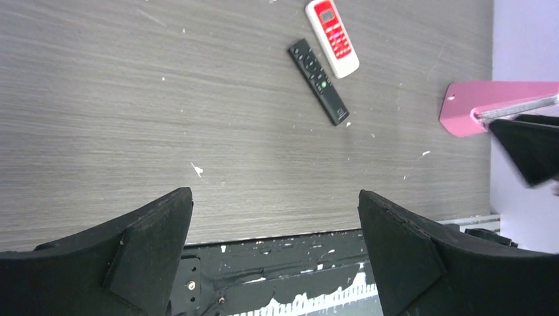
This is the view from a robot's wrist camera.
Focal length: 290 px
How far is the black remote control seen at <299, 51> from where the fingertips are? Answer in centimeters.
About 36.1 centimeters
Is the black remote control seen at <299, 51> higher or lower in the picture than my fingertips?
Higher
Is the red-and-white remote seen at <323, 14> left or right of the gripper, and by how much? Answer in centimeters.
Right: 7.7 centimeters
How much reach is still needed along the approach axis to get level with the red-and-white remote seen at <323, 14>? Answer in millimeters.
About 404 millimeters
